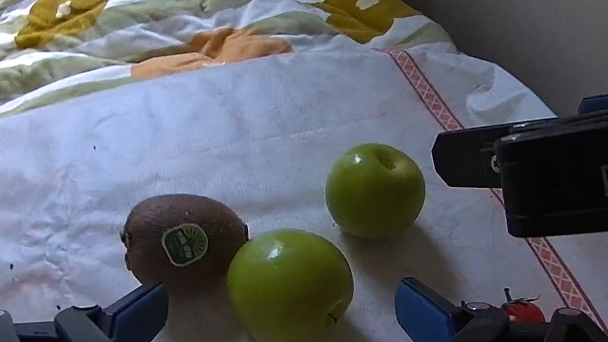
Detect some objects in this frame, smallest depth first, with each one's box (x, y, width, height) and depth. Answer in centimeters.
- red tomato: [502, 288, 44, 35], 17.3 cm
- brown kiwi: [120, 194, 128, 95], 19.1 cm
- green apple: [325, 143, 101, 96], 21.1 cm

